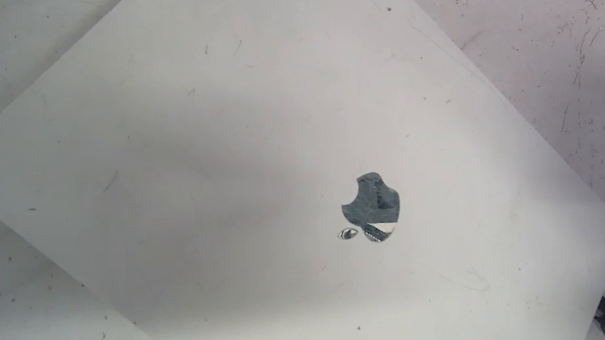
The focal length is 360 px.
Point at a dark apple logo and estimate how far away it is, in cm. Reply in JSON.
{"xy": [372, 210], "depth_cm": 18.4}
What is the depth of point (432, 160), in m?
0.197
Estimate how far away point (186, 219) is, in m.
0.161
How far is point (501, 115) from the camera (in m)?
0.213
